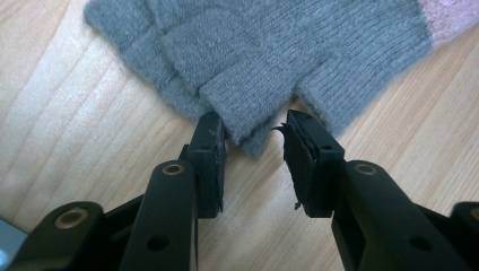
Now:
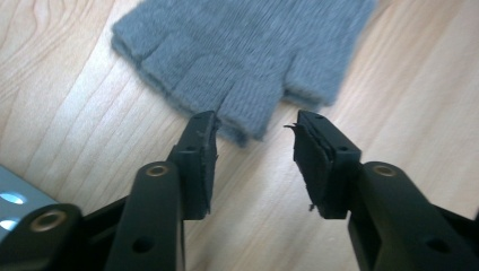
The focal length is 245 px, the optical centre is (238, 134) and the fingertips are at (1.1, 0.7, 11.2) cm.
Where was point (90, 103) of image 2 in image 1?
[58, 96]
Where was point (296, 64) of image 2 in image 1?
[320, 72]
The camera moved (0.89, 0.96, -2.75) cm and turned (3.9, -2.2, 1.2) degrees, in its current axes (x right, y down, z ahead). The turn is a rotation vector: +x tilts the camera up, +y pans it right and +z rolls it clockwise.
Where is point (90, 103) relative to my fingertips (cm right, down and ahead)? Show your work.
Match in image 1: (58, 96)
Lens distortion: small
With the camera's turn undone = (58, 96) rotated by (-3.9, 2.2, -1.2) degrees = (73, 117)
Parallax in x = 73 - 90 = -17 px
Pixels from centre = 73 - 238 = -165 px
Depth = (focal length * move right - pixels from centre * move ahead) / parallax = (245 * 0.89 - (-165) * (-2.75)) / (-17) = (218.05 - 453.75) / (-17) = -235.7 / (-17) = 13.9 cm
Right of the camera = (x - centre x) * depth / focal length = (90 - 238) * 13.9 / 245 = -8.4 cm
Down from the camera = (y - centre y) * depth / focal length = (103 - 134) * 13.9 / 245 = -1.8 cm
From the fingertips = (right, down, depth) - fingertips = (-8.4, -1.8, 13.9) - (1.1, 0.7, 11.2) = (-9.5, -2.5, 2.7) cm
Between the fingers? no
